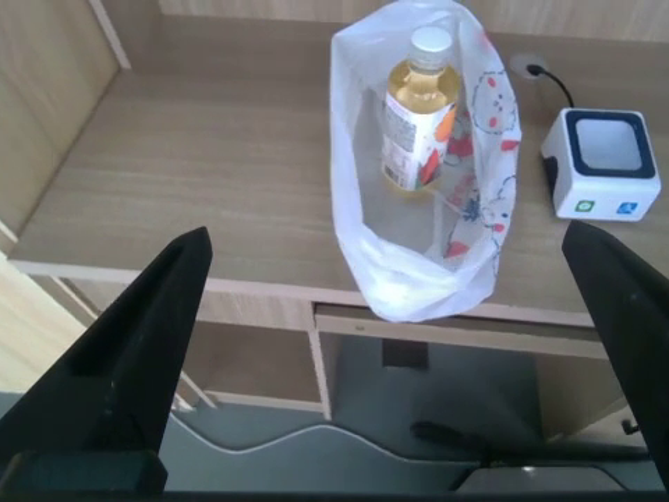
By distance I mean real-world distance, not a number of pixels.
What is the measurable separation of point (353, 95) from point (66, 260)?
0.34 meters

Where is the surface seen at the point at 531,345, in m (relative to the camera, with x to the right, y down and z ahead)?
(0.235, 0.112, 0.542)

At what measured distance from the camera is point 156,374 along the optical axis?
96 millimetres

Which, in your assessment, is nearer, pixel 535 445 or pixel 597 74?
pixel 597 74

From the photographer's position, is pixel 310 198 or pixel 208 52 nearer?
pixel 310 198

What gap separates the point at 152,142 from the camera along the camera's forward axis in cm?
55.9

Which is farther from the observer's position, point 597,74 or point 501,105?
point 597,74

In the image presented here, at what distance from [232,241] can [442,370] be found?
2.543ft

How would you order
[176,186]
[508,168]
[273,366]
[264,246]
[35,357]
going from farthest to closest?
1. [273,366]
2. [35,357]
3. [176,186]
4. [264,246]
5. [508,168]

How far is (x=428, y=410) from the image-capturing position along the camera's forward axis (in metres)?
1.04

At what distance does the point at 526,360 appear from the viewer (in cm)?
110.5

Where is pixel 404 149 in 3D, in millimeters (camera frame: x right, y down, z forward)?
(69, -99, 453)

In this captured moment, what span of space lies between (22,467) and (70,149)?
0.58 m

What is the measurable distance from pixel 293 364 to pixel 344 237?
65.8 centimetres

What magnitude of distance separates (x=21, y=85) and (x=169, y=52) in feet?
0.75

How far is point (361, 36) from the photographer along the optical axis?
50.1cm

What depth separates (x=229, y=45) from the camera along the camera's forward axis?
666 millimetres

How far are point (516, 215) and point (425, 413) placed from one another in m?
0.68

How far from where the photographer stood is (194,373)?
3.176ft

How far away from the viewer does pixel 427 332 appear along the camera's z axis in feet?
1.79

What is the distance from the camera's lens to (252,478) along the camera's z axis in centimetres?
97.4

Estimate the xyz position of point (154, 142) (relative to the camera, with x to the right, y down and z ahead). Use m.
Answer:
(-0.217, -0.130, 0.559)

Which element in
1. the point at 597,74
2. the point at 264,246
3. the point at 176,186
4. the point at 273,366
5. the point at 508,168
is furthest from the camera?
the point at 273,366
